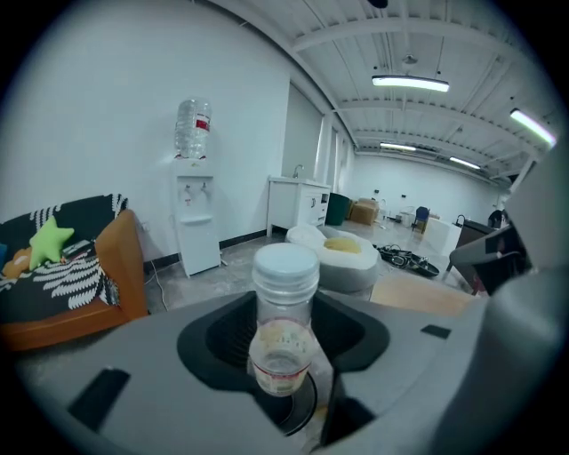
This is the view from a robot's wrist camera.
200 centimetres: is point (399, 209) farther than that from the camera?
Yes.
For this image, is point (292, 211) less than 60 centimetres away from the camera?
No.
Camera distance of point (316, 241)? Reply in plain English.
Roughly 128 centimetres from the viewpoint.
